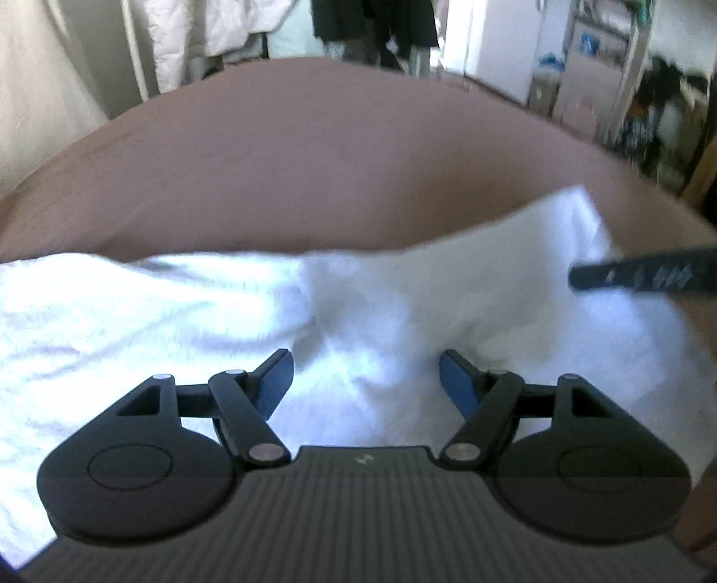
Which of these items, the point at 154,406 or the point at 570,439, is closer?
the point at 570,439

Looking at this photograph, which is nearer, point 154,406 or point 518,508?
point 518,508

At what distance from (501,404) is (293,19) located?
43.36 inches

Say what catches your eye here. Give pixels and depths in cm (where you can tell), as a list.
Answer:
- white quilted jacket [232, 26]: 70.5 cm
- white garment [402, 305]

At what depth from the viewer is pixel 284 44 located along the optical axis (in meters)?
0.83

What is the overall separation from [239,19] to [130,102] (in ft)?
1.35

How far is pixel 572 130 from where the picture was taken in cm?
206.6

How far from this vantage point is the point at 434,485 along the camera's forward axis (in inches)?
2.00

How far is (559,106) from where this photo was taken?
81.67 inches

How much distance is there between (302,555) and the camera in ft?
0.12

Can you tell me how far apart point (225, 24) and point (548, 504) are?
1109 mm

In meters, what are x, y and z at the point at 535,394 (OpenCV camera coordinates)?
(0.053, 0.034, 0.089)

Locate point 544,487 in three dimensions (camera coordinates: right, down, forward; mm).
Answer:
(33, 37, 45)

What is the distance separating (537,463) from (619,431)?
0.98 inches

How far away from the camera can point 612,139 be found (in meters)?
1.83

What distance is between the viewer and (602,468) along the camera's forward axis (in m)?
0.05

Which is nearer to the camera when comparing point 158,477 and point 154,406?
point 158,477

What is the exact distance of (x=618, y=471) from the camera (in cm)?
4.3
